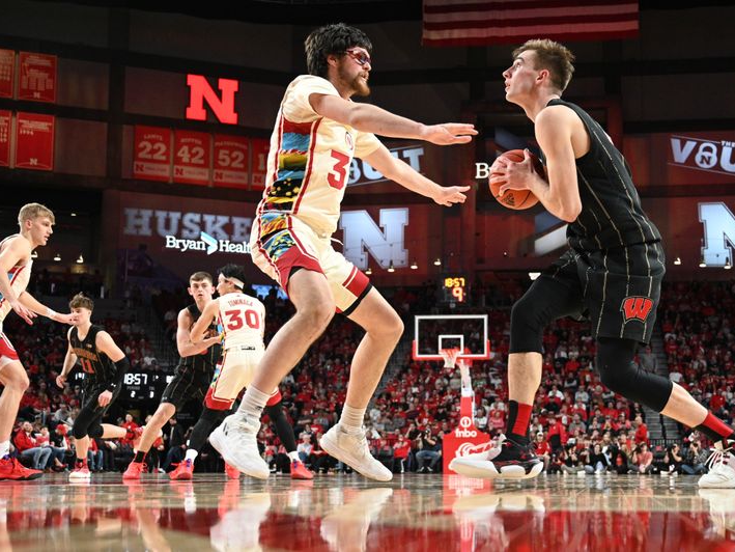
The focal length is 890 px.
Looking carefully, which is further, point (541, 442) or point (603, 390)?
point (603, 390)

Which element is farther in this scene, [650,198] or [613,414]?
[650,198]

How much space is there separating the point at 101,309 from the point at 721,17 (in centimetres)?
2161

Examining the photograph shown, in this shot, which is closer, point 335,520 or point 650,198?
point 335,520

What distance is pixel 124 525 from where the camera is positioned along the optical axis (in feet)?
8.04

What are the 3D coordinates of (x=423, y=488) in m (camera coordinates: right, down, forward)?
(0.30, 1.14, 4.80)

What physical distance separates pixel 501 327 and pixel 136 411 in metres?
10.2

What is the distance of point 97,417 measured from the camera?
9329mm

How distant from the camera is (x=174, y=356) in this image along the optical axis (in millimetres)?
25218

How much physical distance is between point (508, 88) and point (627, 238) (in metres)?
1.00

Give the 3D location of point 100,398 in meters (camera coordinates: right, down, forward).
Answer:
(-2.70, 1.24, 9.03)

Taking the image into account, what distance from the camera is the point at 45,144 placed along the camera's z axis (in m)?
27.3

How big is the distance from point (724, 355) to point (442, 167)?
35.2ft

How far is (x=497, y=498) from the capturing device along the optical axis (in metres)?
3.69

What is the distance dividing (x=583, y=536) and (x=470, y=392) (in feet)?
37.1

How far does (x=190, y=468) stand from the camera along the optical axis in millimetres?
8073

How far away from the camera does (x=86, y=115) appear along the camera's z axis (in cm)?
2794

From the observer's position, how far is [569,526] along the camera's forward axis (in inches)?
97.0

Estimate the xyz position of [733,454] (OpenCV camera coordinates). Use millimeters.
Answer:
(1823, 891, 4414)

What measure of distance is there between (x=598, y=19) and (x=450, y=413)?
39.9ft

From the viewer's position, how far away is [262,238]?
13.8 ft

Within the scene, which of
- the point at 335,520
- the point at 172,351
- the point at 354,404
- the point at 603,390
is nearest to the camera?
the point at 335,520

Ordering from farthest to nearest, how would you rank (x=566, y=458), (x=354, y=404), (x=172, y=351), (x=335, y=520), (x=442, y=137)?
(x=172, y=351) > (x=566, y=458) > (x=354, y=404) > (x=442, y=137) > (x=335, y=520)
